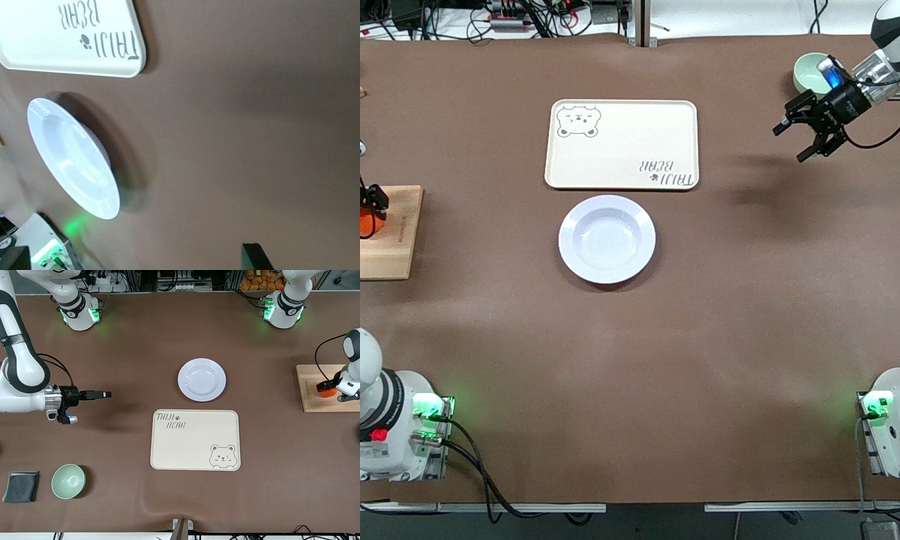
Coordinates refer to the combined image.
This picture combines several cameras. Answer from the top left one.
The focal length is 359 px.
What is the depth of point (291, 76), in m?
0.262
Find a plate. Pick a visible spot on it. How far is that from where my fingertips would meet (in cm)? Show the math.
Where the fingertips would meet: pixel (137, 249), depth ~ 16.4 cm
Plate: pixel (73, 158), depth ~ 61.3 cm
Forward = object depth - fingertip depth = 61.3 - 16.4 = 44.9 cm
Right of the fingertips ~ -14.0 cm
Down from the fingertips ~ 0.8 cm
Straight-line distance = sqrt(forward**2 + right**2 + down**2) = sqrt(44.9**2 + (-14.0)**2 + 0.8**2) = 47.0 cm
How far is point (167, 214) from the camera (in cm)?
49.6
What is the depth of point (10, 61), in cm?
59.7
